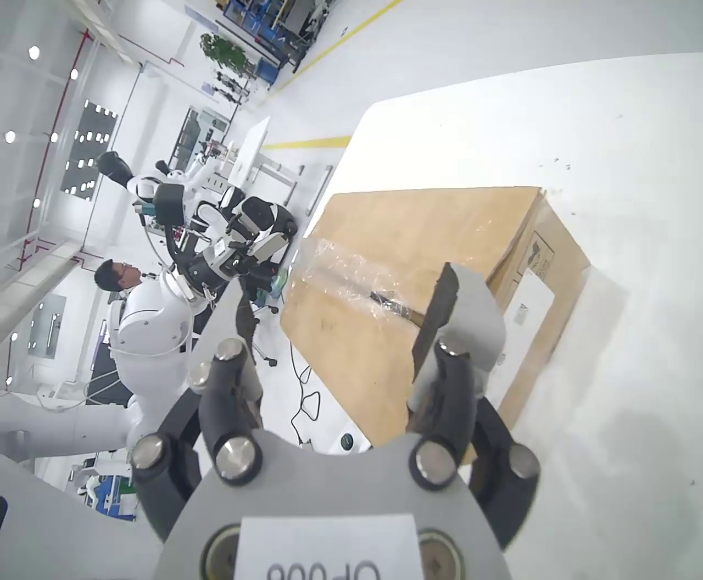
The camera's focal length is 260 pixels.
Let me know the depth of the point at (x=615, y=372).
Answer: About 22.1 cm
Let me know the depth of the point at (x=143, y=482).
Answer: About 6.2 cm
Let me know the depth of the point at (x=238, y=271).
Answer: About 36.3 cm
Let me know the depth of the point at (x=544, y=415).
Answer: About 25.9 cm
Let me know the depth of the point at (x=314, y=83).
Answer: About 330.2 cm
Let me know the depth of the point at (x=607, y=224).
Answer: About 25.2 cm
